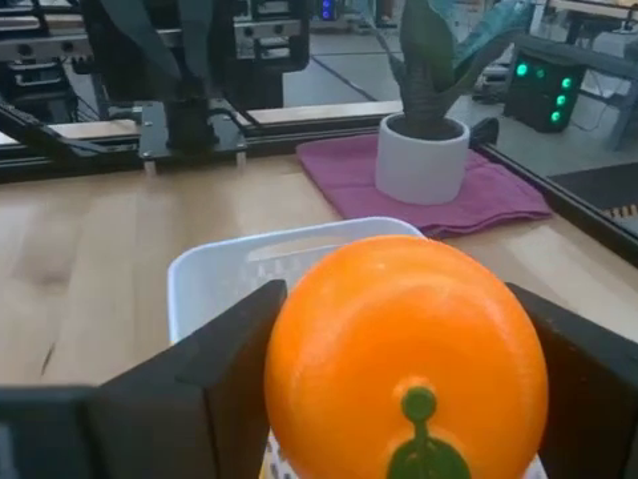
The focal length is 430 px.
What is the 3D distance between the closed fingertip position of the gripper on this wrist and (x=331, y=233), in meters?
0.171

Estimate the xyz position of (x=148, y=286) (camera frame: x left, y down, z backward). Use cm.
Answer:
(13.8, 3.8, -35.8)

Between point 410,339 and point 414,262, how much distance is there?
0.015 metres

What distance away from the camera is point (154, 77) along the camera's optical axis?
261 mm

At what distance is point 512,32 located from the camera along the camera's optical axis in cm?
40.0

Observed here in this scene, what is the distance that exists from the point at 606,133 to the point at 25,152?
369.7 cm

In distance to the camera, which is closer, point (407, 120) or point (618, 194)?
point (407, 120)

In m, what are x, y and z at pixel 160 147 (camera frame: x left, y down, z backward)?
(0.191, -0.112, -0.529)

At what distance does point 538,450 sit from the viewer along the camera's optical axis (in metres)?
0.079

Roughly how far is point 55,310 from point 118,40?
0.205 metres

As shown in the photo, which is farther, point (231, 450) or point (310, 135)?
point (310, 135)

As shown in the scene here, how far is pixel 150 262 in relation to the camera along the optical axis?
38.4 centimetres

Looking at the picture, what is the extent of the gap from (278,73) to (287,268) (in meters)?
0.136

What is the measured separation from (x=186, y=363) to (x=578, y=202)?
19.22 inches

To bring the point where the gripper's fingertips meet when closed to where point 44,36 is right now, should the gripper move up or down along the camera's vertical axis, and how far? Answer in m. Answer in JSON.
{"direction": "up", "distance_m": 0.129}

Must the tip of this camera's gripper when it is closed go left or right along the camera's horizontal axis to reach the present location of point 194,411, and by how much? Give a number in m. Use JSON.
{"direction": "left", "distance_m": 0.034}

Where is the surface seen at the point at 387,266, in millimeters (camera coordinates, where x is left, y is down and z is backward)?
(-12, 5, -77)

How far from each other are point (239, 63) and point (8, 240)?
0.290 m

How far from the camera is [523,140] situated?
2974 millimetres

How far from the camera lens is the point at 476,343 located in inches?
2.70

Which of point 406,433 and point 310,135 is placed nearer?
point 406,433

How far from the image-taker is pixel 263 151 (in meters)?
0.574

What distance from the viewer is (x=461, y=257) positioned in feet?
0.268

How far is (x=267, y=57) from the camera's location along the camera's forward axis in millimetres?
291

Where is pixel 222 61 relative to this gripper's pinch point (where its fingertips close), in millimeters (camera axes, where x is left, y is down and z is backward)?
(77, -129, -163)

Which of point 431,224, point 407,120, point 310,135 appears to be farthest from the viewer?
point 310,135

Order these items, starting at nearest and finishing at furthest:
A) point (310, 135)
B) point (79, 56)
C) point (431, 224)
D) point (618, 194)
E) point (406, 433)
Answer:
point (406, 433) → point (79, 56) → point (431, 224) → point (310, 135) → point (618, 194)
